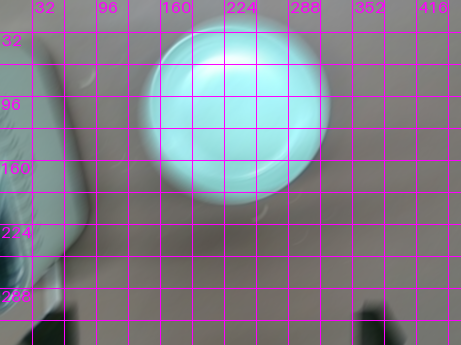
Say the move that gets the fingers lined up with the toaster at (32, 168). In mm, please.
189 mm to the left, then 7 mm up
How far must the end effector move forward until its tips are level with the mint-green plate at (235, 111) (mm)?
394 mm
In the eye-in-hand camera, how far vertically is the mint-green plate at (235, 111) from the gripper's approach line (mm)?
56 mm up
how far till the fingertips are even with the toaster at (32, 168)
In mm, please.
282 mm
